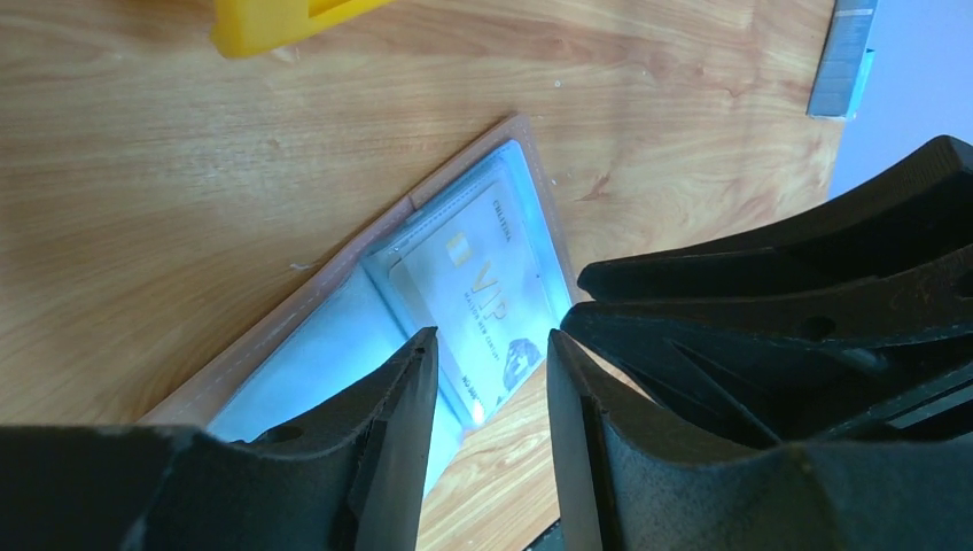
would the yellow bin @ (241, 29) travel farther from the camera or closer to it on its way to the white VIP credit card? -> farther
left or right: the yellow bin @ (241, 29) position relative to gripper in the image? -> left
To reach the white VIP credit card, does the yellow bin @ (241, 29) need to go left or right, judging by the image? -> right
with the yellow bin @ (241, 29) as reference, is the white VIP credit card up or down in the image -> down
